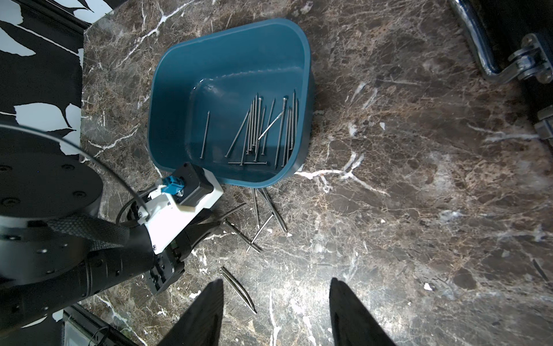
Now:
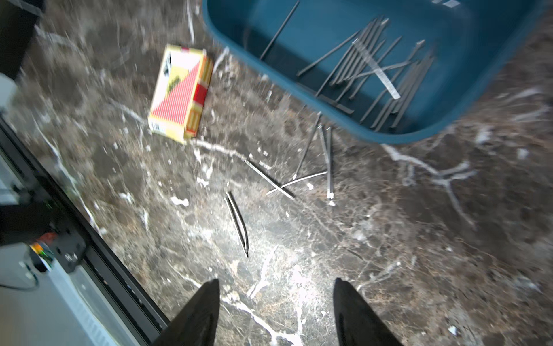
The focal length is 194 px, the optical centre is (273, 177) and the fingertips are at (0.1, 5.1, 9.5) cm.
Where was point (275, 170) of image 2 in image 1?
[244, 232]
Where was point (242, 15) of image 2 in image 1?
[180, 142]
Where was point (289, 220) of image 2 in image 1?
[269, 265]
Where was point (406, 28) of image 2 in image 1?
[274, 92]
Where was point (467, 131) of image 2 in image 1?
[342, 132]
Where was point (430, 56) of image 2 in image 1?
[294, 101]
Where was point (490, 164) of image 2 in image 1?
[369, 144]
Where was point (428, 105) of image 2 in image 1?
[302, 131]
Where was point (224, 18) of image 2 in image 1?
[166, 155]
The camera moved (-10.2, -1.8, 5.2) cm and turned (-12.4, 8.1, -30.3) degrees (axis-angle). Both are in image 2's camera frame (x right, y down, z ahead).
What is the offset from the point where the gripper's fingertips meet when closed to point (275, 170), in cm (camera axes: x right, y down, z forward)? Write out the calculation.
In image 1: (244, 232)
Lens distortion: small
Without the rotation = (244, 232) rotated by (12.4, -8.1, 30.3) degrees = (204, 162)
Disparity in x = 204 - 275 = -71 px
Pixels from centre = 204 - 273 = -69 px
Depth = (focal length * move right - pixels from centre * move ahead) / disparity = (194 * (-10.2) - (-69) * 5.2) / (-71) = (-1978.8 - (-358.8)) / (-71) = -1620 / (-71) = 22.8 cm
Right of the camera = (x - centre x) * depth / focal length = (275 - 273) * 22.8 / 194 = 0.2 cm
Down from the camera = (y - centre y) * depth / focal length = (170 - 177) * 22.8 / 194 = -0.8 cm
From the fingertips = (right, down, depth) - fingertips = (0.2, -0.8, 22.8) - (0.1, 5.1, 9.5) = (0.1, -5.9, 13.3) cm
If I closed now, would that point be between the fingertips? no
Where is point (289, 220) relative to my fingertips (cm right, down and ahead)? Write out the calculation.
In image 1: (269, 265)
Lens distortion: small
Without the rotation = (269, 265) rotated by (12.4, -8.1, 30.3) degrees = (212, 201)
Disparity in x = 212 - 289 = -77 px
Pixels from centre = 212 - 273 = -61 px
Depth = (focal length * move right - pixels from centre * move ahead) / disparity = (194 * (-10.2) - (-61) * 5.2) / (-77) = (-1978.8 - (-317.2)) / (-77) = -1661.6 / (-77) = 21.6 cm
Right of the camera ~ 1.8 cm
Down from the camera ~ 4.5 cm
From the fingertips = (right, down, depth) - fingertips = (1.8, 4.5, 21.6) - (0.1, 5.1, 9.5) = (1.7, -0.6, 12.1) cm
If I closed now, would that point be between the fingertips? no
